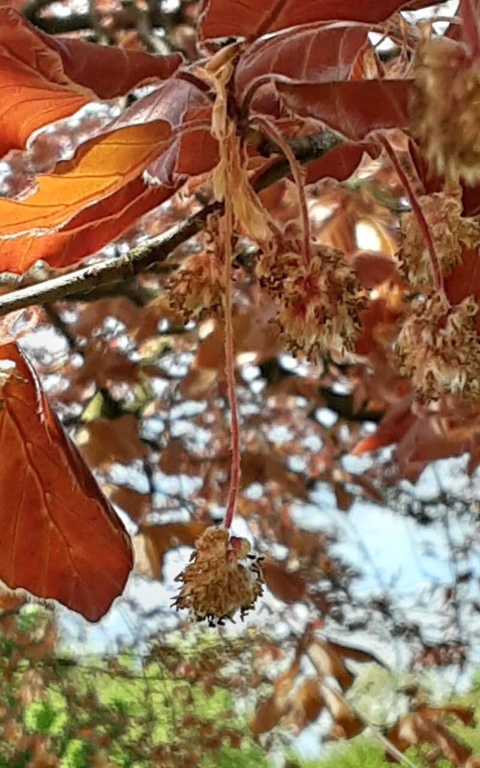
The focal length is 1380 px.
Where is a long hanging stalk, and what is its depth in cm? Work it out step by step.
Location: (230, 363)
Edges: (228, 195), (230, 524)
Apparent size = √((230 − 228)² + (524 − 195)²) = 329 px
Real size ≈ 4.5 cm
Distance = focal length × real size / apparent size = 1380 × 4.5 / 329 = 18.9 cm
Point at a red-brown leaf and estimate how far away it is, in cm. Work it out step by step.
Location: (110, 65)
Edges: (37, 33), (170, 74)
Apparent size = √((170 − 37)² + (74 − 33)²) = 139 px
Real size ≈ 1.7 cm
Distance = focal length × real size / apparent size = 1380 × 1.7 / 139 = 16.9 cm
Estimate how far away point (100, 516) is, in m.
0.23
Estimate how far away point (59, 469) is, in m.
0.23
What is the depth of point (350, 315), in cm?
19.2
